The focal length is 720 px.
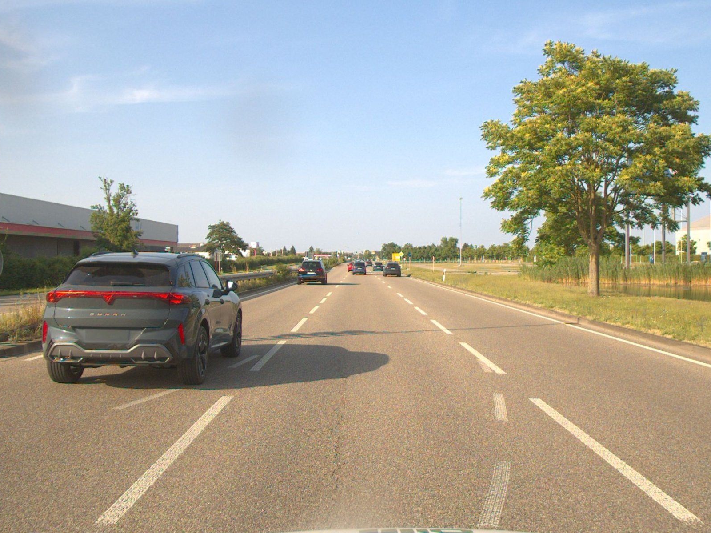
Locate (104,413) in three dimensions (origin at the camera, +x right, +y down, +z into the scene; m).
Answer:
(-2.52, 1.41, 7.30)

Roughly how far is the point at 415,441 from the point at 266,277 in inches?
1644

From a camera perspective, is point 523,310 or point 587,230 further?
point 587,230

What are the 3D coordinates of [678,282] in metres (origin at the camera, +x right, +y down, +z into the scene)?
(27.66, 1.33, 60.63)

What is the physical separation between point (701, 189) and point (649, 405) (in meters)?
30.8

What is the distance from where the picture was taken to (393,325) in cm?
1807

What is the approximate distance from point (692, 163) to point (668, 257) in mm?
30747

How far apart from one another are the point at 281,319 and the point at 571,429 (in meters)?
13.6

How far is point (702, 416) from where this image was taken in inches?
294

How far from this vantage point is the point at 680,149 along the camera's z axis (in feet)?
112

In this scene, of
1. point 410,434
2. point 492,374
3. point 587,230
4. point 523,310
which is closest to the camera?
point 410,434

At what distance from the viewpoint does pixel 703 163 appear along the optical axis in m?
32.4

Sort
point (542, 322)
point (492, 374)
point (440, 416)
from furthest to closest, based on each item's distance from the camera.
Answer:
point (542, 322)
point (492, 374)
point (440, 416)

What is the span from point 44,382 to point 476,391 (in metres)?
4.82

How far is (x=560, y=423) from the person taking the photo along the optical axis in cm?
696

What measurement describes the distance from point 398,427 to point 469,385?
2668 mm

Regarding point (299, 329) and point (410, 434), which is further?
point (299, 329)

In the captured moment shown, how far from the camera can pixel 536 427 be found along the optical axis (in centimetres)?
677

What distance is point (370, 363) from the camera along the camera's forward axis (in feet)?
36.5

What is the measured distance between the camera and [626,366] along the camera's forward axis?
11098 mm

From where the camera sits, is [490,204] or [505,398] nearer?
[505,398]

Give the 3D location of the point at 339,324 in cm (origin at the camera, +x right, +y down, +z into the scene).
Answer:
(-39, 141, 1817)

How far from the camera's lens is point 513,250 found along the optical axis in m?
39.2
